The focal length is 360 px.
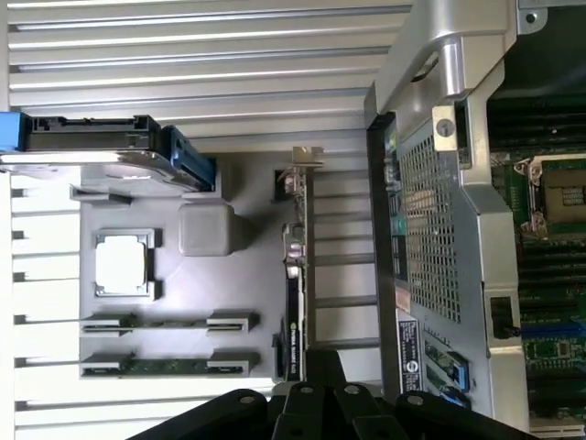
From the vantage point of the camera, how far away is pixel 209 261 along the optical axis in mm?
331

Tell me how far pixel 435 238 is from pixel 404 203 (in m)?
0.065

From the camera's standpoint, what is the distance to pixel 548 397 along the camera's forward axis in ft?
1.026

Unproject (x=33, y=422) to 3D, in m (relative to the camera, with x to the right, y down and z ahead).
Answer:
(-0.242, 0.185, 0.334)

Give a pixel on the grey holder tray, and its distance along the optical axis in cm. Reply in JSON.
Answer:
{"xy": [261, 284], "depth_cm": 33.0}

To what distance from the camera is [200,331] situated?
0.328 m

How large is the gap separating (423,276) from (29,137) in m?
0.250

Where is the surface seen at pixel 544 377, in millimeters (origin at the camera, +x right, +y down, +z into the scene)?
(223, 135, 315)

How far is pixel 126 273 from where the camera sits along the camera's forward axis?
12.50 inches

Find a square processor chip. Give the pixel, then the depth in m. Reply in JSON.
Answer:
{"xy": [123, 266], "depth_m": 0.318}

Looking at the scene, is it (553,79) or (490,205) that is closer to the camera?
(490,205)

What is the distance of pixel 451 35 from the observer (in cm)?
17.7

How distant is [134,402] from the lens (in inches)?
13.17

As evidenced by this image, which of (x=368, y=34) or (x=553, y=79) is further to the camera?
(x=368, y=34)

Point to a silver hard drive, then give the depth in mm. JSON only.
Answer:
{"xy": [92, 147], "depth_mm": 187}

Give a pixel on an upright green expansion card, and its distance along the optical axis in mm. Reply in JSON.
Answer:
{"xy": [294, 274], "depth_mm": 260}

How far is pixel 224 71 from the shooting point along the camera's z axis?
1.153ft

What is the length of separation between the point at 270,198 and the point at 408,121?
13.8cm

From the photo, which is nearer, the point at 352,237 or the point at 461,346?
the point at 461,346

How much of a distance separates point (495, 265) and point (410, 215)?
0.343 ft

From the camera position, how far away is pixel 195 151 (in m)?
0.247
